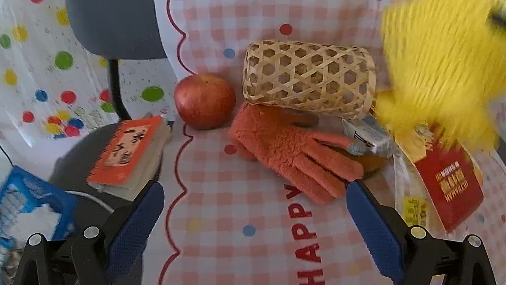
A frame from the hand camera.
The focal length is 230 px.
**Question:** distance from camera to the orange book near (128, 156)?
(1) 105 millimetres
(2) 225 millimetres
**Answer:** 2

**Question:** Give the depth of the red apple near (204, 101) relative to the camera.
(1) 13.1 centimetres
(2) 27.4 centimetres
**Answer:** 2

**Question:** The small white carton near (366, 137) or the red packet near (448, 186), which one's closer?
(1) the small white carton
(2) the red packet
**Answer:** 2

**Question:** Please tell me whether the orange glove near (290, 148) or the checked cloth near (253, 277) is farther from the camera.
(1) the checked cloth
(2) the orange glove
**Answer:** 2

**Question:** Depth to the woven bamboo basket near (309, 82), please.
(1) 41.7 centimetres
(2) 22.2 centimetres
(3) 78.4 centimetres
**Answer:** 2

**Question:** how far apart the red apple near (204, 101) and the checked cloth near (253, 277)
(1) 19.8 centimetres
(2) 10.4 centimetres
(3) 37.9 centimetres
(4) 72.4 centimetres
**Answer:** 1

